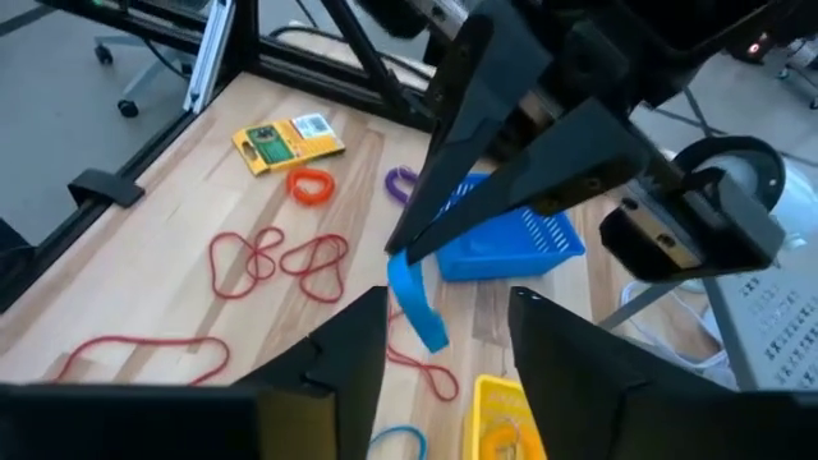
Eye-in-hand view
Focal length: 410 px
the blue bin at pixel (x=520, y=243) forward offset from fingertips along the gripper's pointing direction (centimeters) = 35.6
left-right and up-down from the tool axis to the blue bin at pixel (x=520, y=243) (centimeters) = right by 12.0, down by 12.7
